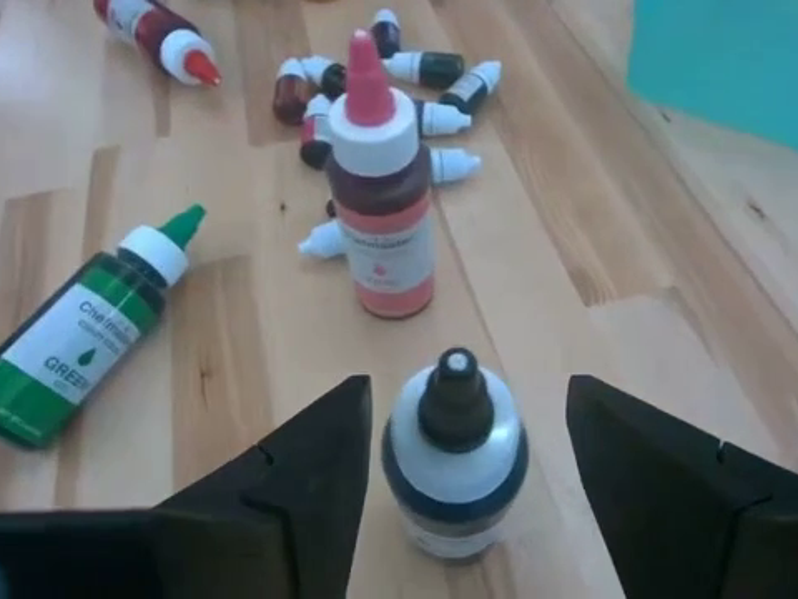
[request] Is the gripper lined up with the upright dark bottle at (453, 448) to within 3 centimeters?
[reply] Yes.
